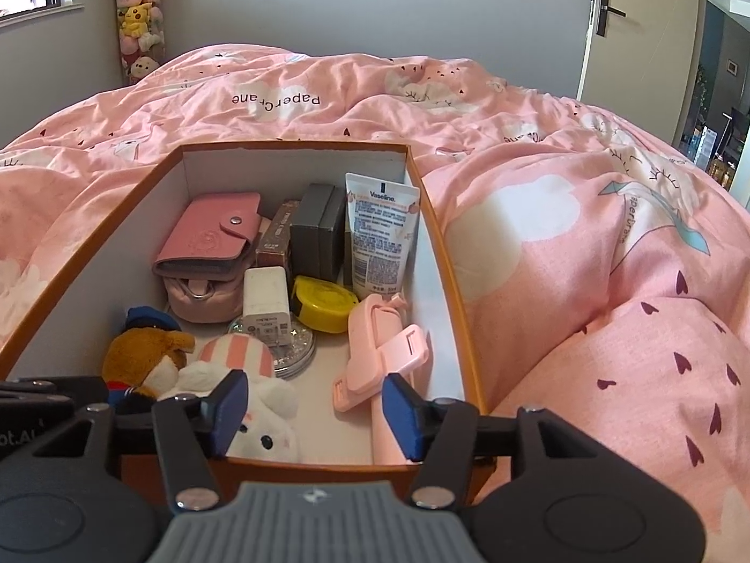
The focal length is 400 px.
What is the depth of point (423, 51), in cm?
172.7
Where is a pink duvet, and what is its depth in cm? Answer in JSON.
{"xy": [601, 258], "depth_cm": 20.8}
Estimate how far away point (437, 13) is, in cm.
158.7
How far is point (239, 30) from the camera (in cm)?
181.5
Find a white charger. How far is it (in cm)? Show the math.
Position in the image: (265, 285)
Edges: (243, 306), (289, 306)
Span in the image = 289 - 243 = 46 px
Real span: about 3.2 cm
Depth = focal length * real span / span in the image = 400 * 3.2 / 46 = 27.8 cm
